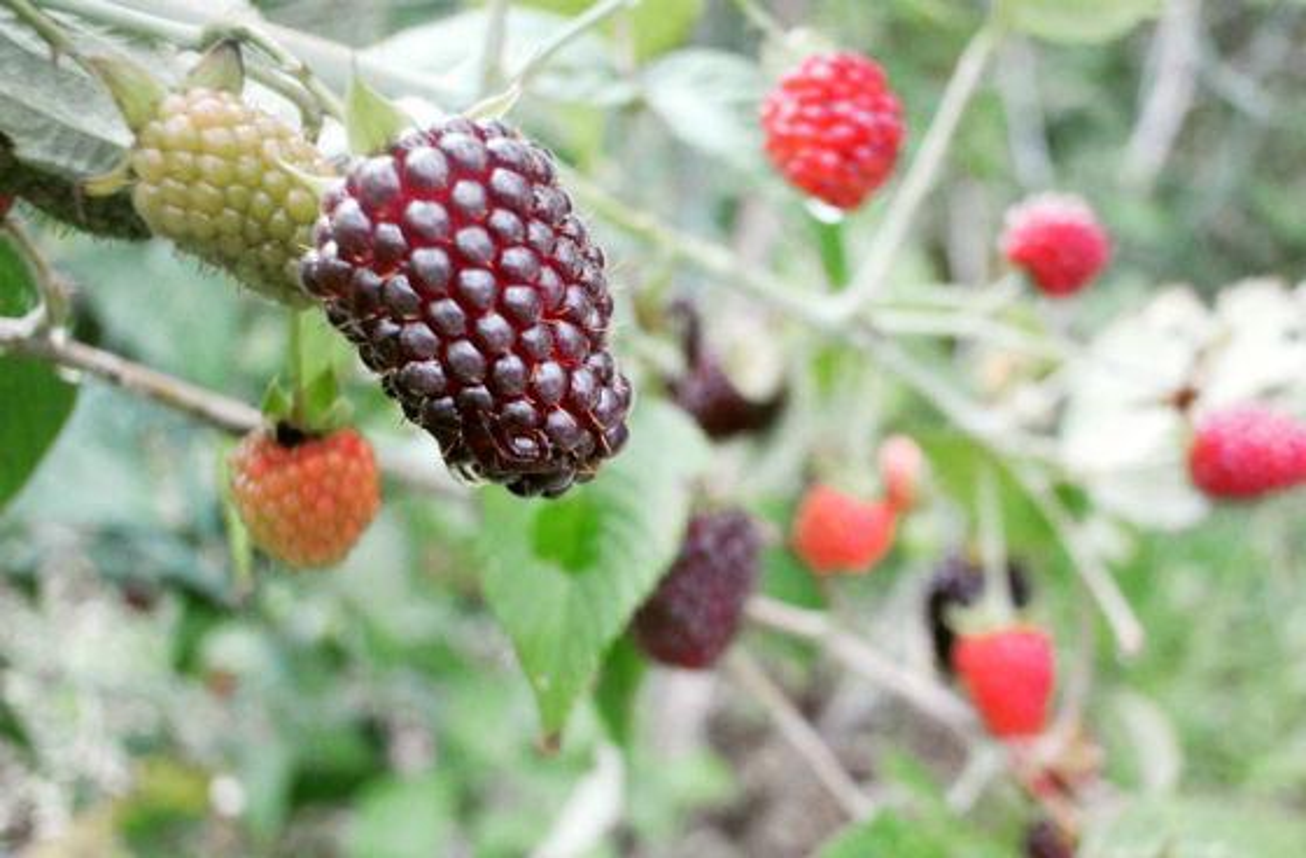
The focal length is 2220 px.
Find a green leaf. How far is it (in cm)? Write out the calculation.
Location: (588, 556)
Endpoints: (521, 663), (677, 411)
Size in pixels = sqrt((677 - 521)^2 + (663 - 411)^2) = 296 px
True size ≈ 3.0 cm
Depth = focal length * true size / size in pixels = 2220 * 3.0 / 296 = 22.5 cm
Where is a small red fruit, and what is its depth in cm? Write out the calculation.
Location: (833, 127)
Endpoints: (824, 54), (845, 208)
Size in pixels = sqrt((845 - 824)^2 + (208 - 54)^2) = 155 px
True size ≈ 1.6 cm
Depth = focal length * true size / size in pixels = 2220 * 1.6 / 155 = 22.9 cm
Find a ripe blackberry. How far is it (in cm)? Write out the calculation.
Location: (479, 304)
Endpoints: (390, 150), (577, 481)
Size in pixels = sqrt((577 - 390)^2 + (481 - 150)^2) = 380 px
True size ≈ 2.7 cm
Depth = focal length * true size / size in pixels = 2220 * 2.7 / 380 = 15.8 cm
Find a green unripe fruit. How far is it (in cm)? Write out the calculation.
Location: (229, 187)
Endpoints: (159, 106), (309, 301)
Size in pixels = sqrt((309 - 159)^2 + (301 - 106)^2) = 246 px
True size ≈ 1.8 cm
Depth = focal length * true size / size in pixels = 2220 * 1.8 / 246 = 16.2 cm
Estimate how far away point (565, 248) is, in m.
0.16
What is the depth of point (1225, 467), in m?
0.28
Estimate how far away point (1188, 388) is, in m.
0.30
